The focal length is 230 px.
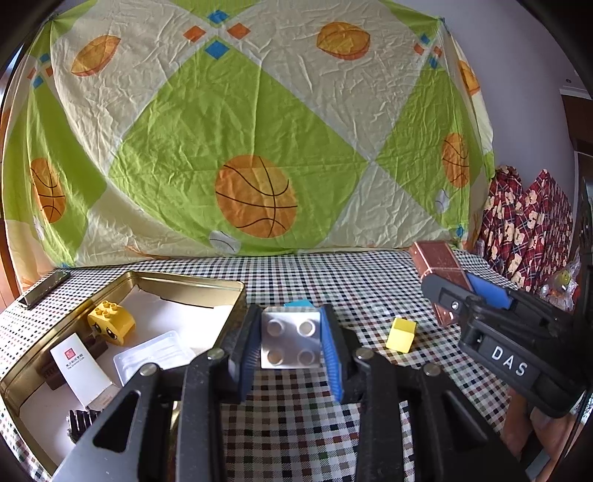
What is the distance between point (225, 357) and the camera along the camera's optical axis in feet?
0.243

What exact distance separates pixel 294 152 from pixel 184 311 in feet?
1.084

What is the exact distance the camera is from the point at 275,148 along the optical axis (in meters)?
0.385

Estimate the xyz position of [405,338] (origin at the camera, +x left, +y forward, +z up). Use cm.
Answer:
(-12.8, 21.5, -9.4)

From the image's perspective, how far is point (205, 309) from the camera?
11.28 inches

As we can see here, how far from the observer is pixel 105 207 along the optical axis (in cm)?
35.5

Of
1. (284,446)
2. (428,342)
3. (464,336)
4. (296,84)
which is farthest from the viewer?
(296,84)

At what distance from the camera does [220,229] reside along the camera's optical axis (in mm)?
426

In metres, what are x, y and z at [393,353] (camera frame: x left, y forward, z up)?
(-0.118, 0.221, -0.114)

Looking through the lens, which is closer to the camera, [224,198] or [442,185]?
[224,198]

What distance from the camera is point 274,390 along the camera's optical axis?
0.594ft

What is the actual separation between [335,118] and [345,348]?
1.437 feet

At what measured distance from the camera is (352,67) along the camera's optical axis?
35.1cm

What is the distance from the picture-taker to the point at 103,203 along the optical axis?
352mm

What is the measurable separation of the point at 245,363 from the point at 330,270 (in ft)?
1.190

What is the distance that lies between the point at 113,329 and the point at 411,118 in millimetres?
675

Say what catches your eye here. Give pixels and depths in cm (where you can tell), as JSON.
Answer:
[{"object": "open gold metal tin", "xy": [178, 286], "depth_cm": 28.5}, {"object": "small yellow cube", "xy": [401, 334], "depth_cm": 21.7}, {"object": "checked tablecloth", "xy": [334, 274], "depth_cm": 41.0}, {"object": "copper-coloured flat case", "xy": [439, 261], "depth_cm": 15.4}, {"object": "clear plastic tray", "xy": [154, 358]}, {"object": "white studded block", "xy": [290, 345], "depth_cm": 11.2}]

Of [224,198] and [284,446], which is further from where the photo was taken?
[224,198]
